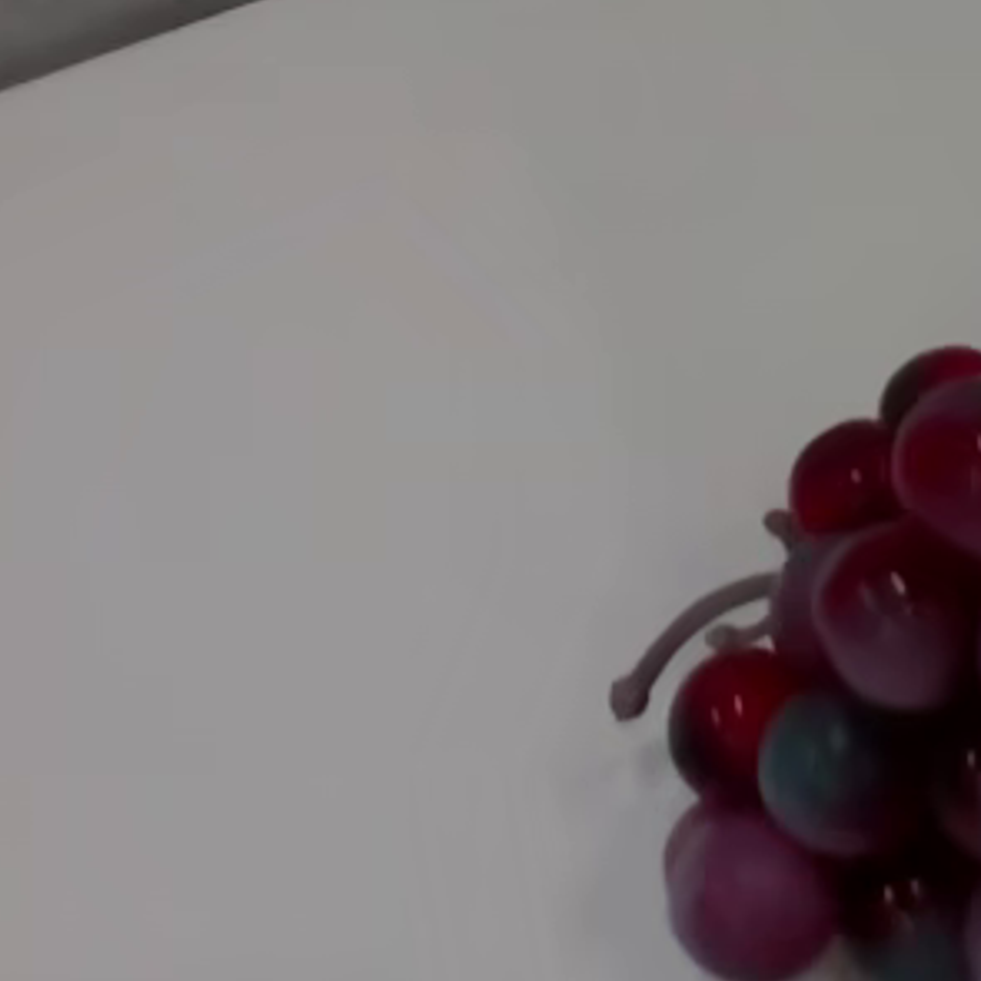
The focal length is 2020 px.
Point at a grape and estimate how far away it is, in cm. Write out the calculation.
Position in the image: (749, 892)
Opposite edges: (678, 849), (815, 959)
Apparent span = √((815 - 678)² + (959 - 849)²) = 176 px
True span ≈ 1.7 cm
Depth = focal length × true span / apparent span = 2020 × 1.7 / 176 = 19.5 cm
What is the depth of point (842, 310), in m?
0.276
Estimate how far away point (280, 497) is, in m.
0.276
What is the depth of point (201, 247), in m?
0.318
